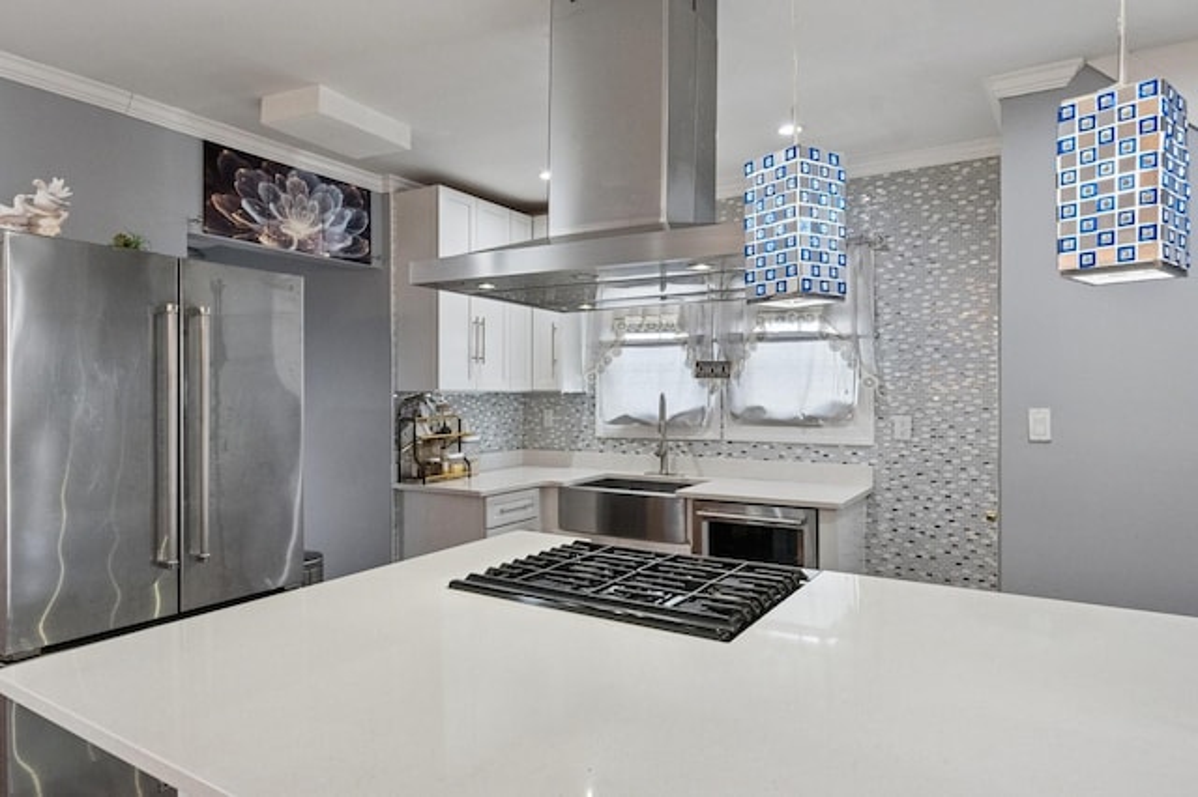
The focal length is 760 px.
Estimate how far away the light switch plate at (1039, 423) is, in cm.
264.3
